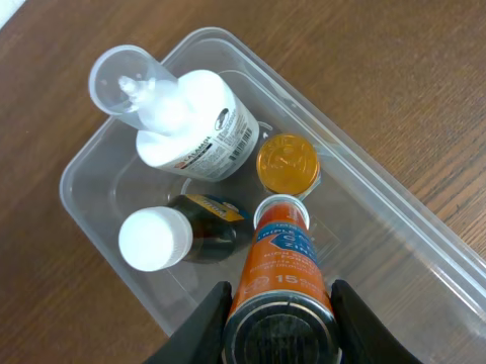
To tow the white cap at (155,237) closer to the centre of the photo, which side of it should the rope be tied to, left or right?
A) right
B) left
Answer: A)
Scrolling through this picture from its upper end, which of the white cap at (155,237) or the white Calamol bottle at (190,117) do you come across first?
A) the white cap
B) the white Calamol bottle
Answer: B)
